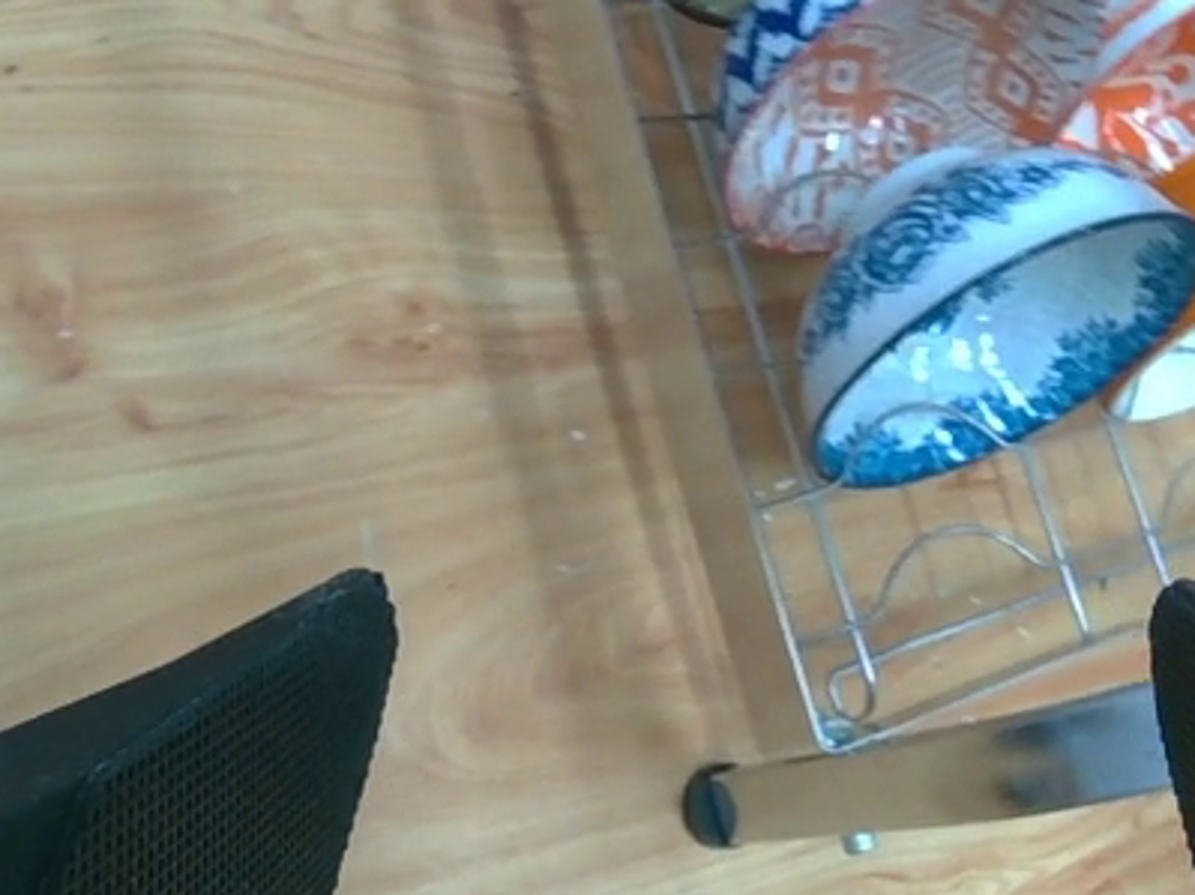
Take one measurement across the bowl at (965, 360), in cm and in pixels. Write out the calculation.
Actual span ≈ 9.8 cm
Edges: (803, 397), (1152, 192)
Span in pixels = sqrt((1152 - 803)^2 + (397 - 192)^2) = 405 px
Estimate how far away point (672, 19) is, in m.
0.438
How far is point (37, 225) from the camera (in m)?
0.318
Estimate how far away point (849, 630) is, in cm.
40.3
